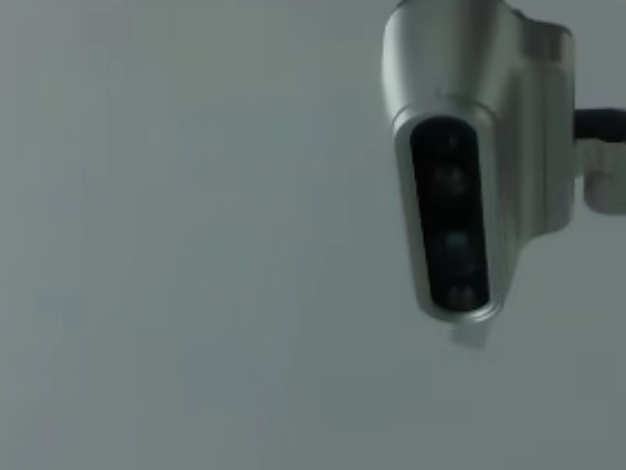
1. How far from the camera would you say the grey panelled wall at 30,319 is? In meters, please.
0.742m
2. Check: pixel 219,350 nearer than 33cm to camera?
No
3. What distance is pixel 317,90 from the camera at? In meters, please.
0.696m
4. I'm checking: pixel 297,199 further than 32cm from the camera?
Yes
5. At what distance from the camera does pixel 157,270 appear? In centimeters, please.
72.7cm
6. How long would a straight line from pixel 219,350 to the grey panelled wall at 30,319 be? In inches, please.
4.3in
